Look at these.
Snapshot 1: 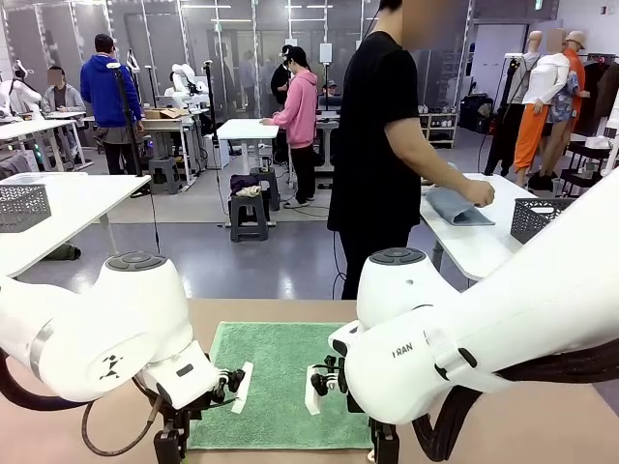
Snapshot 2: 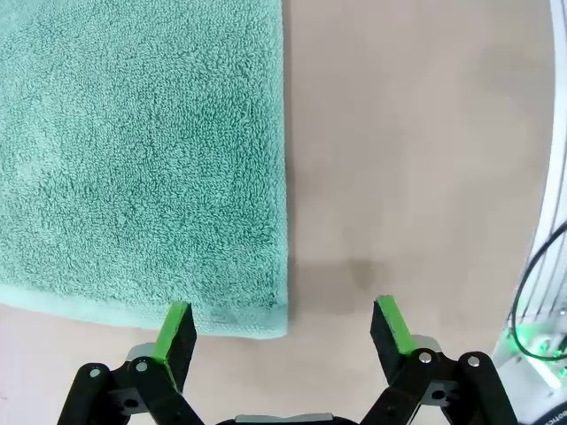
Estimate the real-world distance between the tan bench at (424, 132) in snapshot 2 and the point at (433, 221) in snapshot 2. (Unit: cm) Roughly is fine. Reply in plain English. My estimate is 4 cm.
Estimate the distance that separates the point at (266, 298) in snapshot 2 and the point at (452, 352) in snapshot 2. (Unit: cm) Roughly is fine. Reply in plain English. About 12 cm, straight-line.
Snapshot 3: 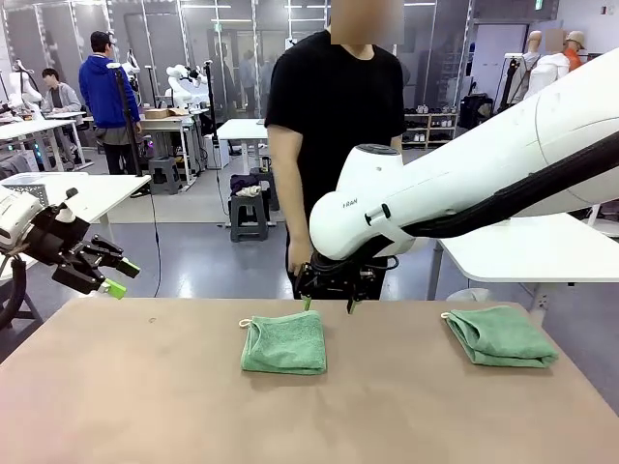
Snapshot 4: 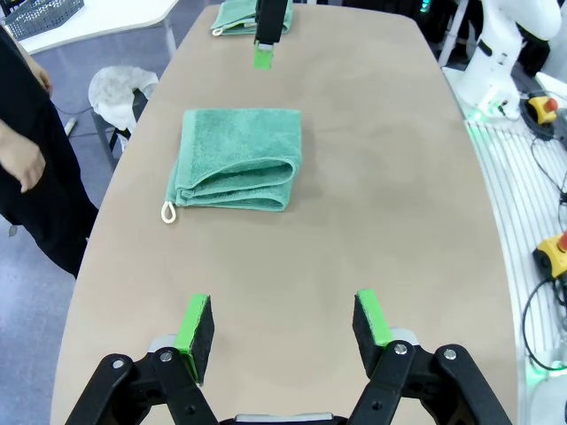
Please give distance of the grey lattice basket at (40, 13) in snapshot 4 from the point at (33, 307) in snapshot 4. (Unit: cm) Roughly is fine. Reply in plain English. Around 135 cm.
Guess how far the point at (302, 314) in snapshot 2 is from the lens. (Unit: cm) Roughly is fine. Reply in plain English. Its depth is about 16 cm.
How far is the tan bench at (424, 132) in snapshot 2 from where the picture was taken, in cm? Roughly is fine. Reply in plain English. Maybe 13 cm.
